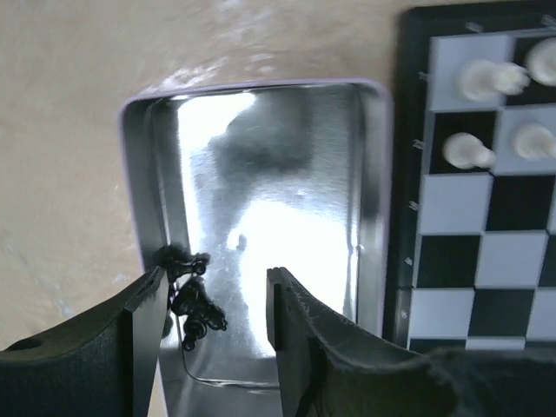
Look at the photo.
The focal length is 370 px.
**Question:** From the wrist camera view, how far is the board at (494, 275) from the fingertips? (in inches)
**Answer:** Close to 6.0 in.

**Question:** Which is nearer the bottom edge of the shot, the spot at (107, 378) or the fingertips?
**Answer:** The spot at (107, 378) is nearer the bottom of the shot than the fingertips.

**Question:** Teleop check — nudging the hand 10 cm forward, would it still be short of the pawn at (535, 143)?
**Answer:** no

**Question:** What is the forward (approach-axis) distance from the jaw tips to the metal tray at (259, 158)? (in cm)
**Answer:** The metal tray at (259, 158): 8.0 cm.

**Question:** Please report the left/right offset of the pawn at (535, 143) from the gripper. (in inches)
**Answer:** Probably 5.8 in right.

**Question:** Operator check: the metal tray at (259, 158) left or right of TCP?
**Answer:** For the metal tray at (259, 158), it's right.

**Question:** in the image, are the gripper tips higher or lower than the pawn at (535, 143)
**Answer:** In the image, the gripper tips appear lower than the pawn at (535, 143).

